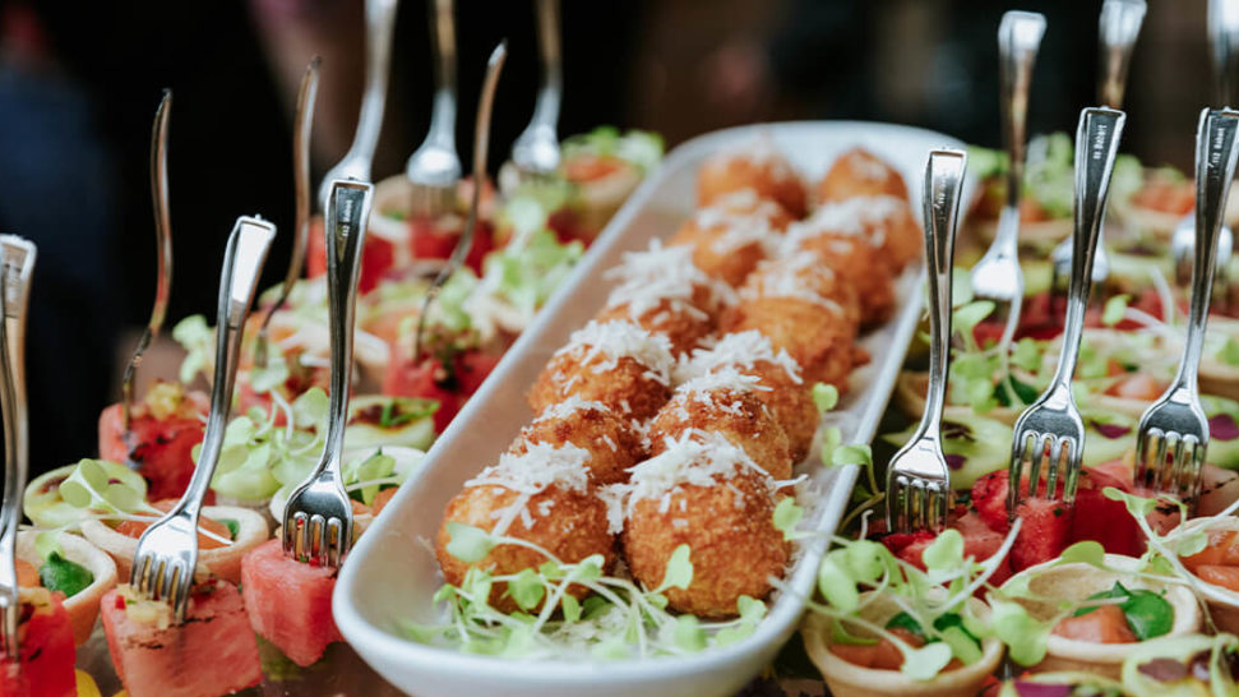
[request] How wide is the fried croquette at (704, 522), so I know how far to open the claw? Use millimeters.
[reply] Roughly 41 millimeters.
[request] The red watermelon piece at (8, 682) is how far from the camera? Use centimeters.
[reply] Looks like 47.0 centimeters.
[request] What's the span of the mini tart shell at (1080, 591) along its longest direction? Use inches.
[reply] Roughly 1.6 inches.
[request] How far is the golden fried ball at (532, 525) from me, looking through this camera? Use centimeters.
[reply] Maybe 48.5 centimeters.
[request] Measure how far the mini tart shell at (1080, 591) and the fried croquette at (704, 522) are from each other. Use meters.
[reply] Somewhere around 0.090 meters.
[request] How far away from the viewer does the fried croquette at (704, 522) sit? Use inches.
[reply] Roughly 19.1 inches from the viewpoint.
